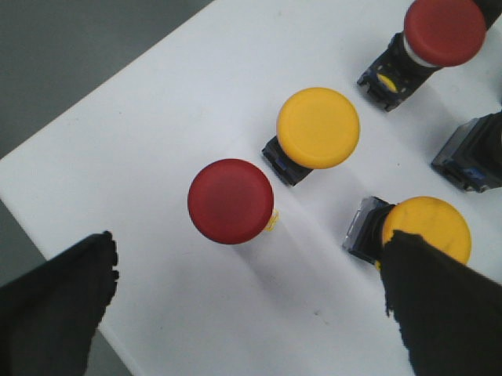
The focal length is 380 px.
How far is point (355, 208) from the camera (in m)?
0.24
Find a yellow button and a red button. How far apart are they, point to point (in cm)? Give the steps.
Yellow button: at (318, 121), depth: about 17.5 cm
Red button: at (230, 195), depth: about 17.0 cm
Gap across the image: about 5.1 cm
Depth gap = 17.5 - 17.0 = 0.5 cm
Distance = sqrt(gap across the image^2 + depth gap^2) = sqrt(5.1^2 + 0.5^2) = 5.1 cm
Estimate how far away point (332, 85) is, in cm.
25.5
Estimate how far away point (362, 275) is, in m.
0.24
